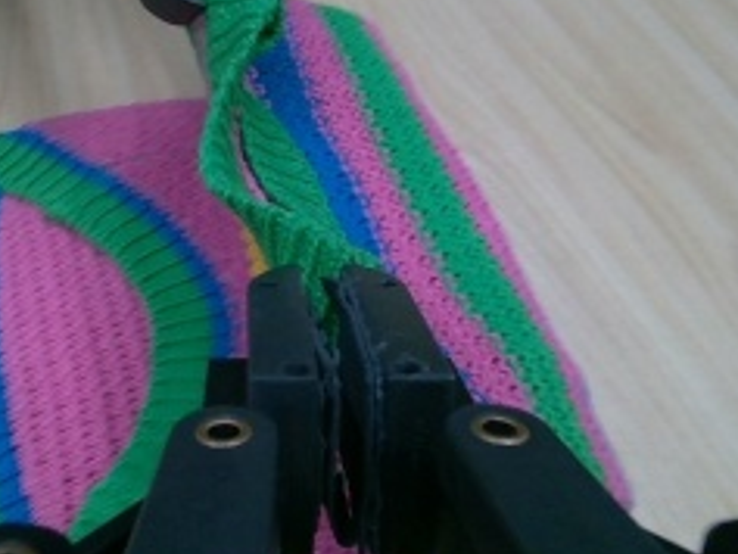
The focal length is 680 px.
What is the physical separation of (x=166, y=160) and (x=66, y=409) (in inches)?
3.39

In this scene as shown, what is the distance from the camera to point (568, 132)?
0.877 feet

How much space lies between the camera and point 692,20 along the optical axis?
1.078 feet

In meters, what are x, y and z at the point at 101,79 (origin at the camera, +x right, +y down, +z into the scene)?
(-0.096, -0.071, 0.231)

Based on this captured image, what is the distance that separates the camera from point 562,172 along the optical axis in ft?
0.833

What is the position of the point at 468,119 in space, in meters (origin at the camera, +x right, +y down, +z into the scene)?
(0.036, -0.059, 0.260)

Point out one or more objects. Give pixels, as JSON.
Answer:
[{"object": "twisted band", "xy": [238, 73]}]

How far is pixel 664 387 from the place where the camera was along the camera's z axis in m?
0.211

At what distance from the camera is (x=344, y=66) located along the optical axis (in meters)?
0.258

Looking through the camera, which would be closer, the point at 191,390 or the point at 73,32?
the point at 191,390

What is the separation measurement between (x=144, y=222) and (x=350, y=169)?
2.78 inches

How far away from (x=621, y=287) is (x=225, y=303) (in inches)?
4.97

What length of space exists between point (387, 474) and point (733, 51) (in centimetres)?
31.2

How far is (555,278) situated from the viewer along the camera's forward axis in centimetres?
22.5

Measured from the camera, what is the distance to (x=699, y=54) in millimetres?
314

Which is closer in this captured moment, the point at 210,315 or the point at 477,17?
the point at 210,315

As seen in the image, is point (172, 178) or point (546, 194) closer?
point (172, 178)

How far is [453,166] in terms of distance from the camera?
243mm
